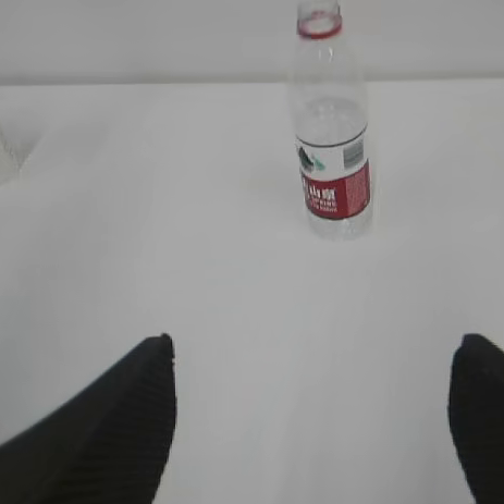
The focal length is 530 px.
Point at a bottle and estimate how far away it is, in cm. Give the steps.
Location: (327, 89)
Edges: (292, 124), (366, 114)
Size in the image = √((366 − 292)² + (124 − 114)²) = 75 px
Actual size ≈ 5.8 cm
Distance from the camera = focal length × actual size / size in the image = 530 × 5.8 / 75 = 41.0 cm
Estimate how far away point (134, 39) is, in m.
0.690
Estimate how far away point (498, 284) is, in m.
0.466
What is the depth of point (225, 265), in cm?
50.7
